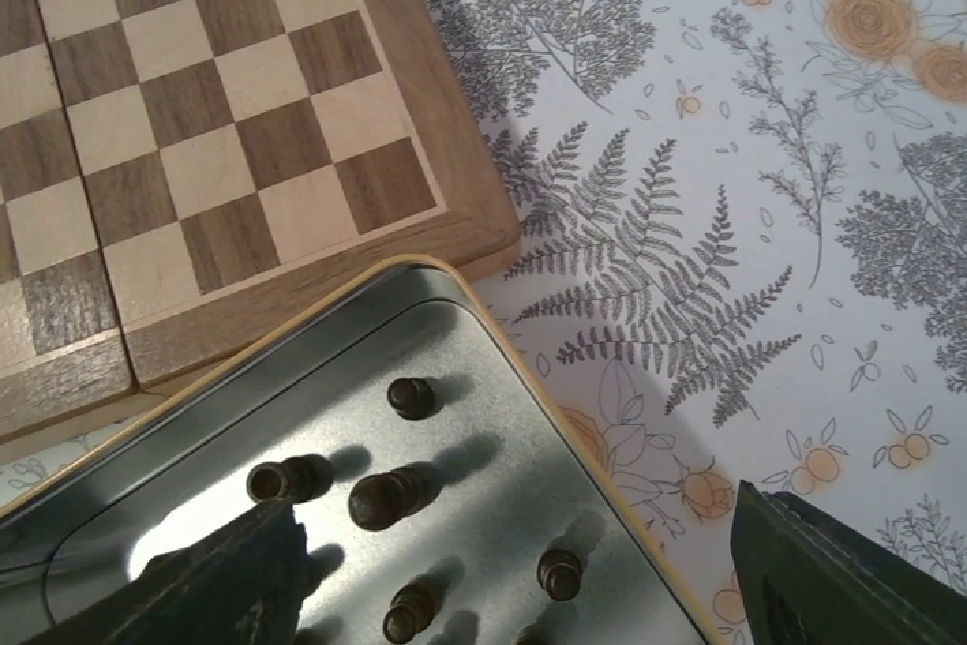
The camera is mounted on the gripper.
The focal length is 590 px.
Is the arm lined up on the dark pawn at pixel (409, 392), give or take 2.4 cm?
No
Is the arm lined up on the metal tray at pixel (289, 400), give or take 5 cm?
No
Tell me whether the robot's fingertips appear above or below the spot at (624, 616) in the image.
In the image, the robot's fingertips are above the spot at (624, 616).
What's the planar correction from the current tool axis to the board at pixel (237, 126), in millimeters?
The sideways and vertical offset from the gripper's axis to the board at pixel (237, 126) is 113 mm to the left and 44 mm up.
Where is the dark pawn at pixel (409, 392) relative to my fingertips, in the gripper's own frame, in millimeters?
Measured from the fingertips in the gripper frame, the dark pawn at pixel (409, 392) lies 42 mm to the left, 36 mm down and 99 mm forward.
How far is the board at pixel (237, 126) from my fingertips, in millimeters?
The board at pixel (237, 126) lies roughly 198 mm from the fingertips.
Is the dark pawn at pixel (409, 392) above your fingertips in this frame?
Yes.
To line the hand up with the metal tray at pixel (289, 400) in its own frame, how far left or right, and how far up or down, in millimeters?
The sideways and vertical offset from the gripper's axis to the metal tray at pixel (289, 400) is 91 mm to the left and 48 mm down.
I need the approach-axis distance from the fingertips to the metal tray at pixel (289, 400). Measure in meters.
For the fingertips to be even with the metal tray at pixel (289, 400), the arm must advance 0.111 m.
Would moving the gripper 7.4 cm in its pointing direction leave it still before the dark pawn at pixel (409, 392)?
Yes
